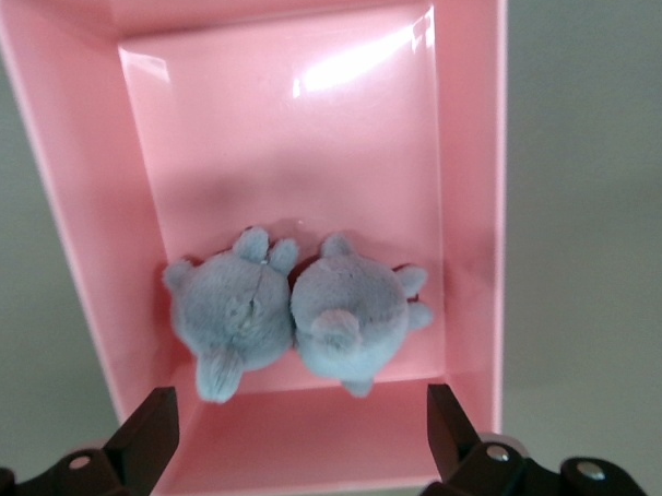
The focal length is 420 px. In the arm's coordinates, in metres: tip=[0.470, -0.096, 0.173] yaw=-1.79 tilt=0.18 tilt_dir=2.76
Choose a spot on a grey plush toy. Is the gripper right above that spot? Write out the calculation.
Grey plush toy: pixel (232, 316)
Going straight down, the gripper lands at: (318, 265)
Gap right in the picture ≈ -0.056 m
Gap up in the picture ≈ -0.025 m
Picture right, in the arm's axes = (cos(yaw), sin(yaw)) = (cos(-1.79), sin(-1.79)) = (-0.217, -0.976)
Picture up, in the arm's axes = (-sin(yaw), cos(yaw)) = (0.976, -0.217)
Move = gap right * picture right + gap up * picture up = -0.056 * (-0.217, -0.976) + (-0.025) * (0.976, -0.217) = (-0.012, 0.060) m
Goal = tip + move = (0.470, -0.096) + (-0.012, 0.060) = (0.458, -0.036) m
Distance to move = sqrt((-0.012)^2 + 0.060^2) = 0.061 m
Lined up (within 0.02 m)? 0.061 >= 0.02, so no
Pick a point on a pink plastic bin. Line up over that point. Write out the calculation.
Pink plastic bin: pixel (200, 108)
Going straight down, the gripper lands at: (318, 265)
Gap right in the picture ≈ -0.083 m
Gap up in the picture ≈ 0.106 m
Picture right, in the arm's axes = (cos(yaw), sin(yaw)) = (cos(-1.79), sin(-1.79)) = (-0.217, -0.976)
Picture up, in the arm's axes = (-sin(yaw), cos(yaw)) = (0.976, -0.217)
Move = gap right * picture right + gap up * picture up = -0.083 * (-0.217, -0.976) + 0.106 * (0.976, -0.217) = (0.121, 0.058) m
Goal = tip + move = (0.470, -0.096) + (0.121, 0.058) = (0.591, -0.038) m
Distance to move = sqrt(0.121^2 + 0.058^2) = 0.134 m
Already lined up (within 0.02 m)? 0.134 >= 0.02, so no
